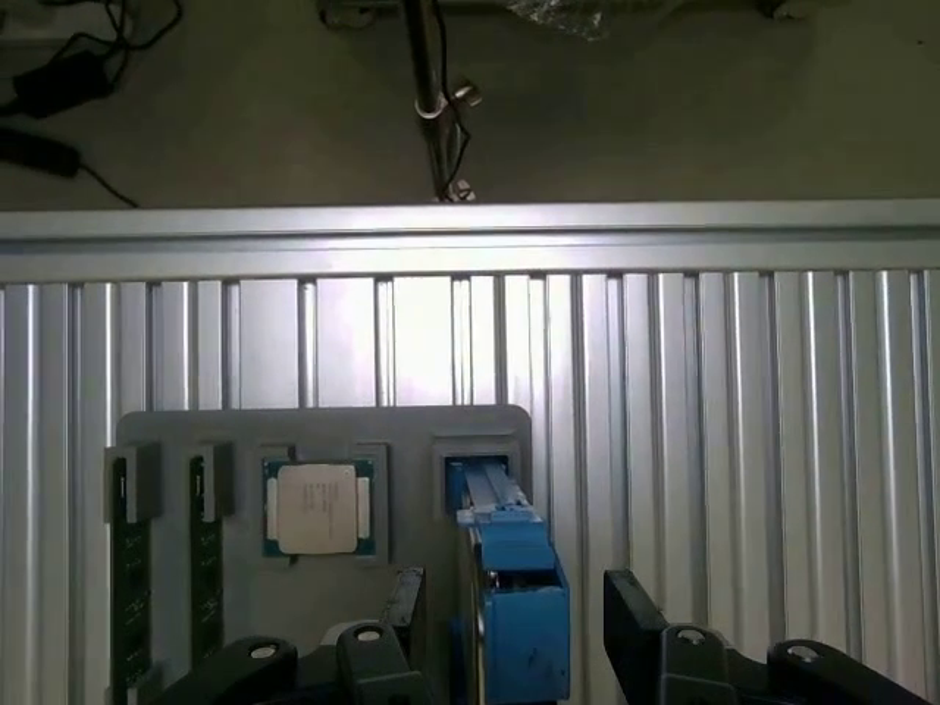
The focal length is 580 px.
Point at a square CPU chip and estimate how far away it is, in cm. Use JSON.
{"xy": [317, 503], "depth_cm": 27.0}
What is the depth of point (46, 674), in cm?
28.6
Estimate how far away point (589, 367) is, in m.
0.30
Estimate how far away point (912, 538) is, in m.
0.30
